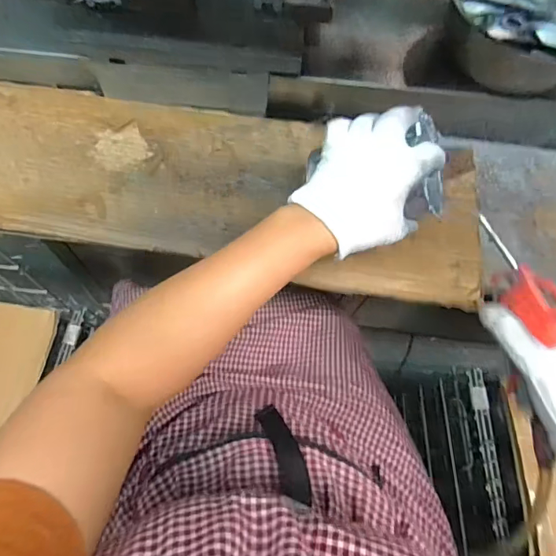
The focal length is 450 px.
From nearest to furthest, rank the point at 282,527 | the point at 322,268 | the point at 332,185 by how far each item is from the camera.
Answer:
the point at 282,527, the point at 332,185, the point at 322,268

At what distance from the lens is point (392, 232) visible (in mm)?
403

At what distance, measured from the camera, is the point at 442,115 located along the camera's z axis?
0.566 m

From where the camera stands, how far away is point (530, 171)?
0.562 m

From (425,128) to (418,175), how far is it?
0.094 meters

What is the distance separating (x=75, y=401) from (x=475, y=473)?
2.300ft

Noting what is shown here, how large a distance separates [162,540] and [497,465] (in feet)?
2.047

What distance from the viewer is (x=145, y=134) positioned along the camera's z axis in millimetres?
530

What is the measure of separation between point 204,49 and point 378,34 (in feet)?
0.734

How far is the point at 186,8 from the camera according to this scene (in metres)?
0.472

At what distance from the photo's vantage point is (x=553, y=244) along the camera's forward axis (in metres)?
0.526

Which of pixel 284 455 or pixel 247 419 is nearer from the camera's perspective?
pixel 284 455

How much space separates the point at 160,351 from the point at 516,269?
0.299m

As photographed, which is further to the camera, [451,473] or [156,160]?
[451,473]

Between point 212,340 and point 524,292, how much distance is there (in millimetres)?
260

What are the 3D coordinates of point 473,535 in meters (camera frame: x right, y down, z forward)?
(0.302, 0.396, 0.768)

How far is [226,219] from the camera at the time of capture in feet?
1.640

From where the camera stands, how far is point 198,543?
0.252 metres

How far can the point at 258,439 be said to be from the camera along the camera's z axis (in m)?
0.447

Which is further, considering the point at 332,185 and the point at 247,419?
the point at 247,419

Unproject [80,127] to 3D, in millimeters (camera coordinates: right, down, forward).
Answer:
(-250, -191, 531)

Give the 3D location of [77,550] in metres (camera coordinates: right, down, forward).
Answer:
(-0.103, 0.137, 0.236)

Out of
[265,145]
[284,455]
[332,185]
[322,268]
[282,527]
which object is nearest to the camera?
[282,527]
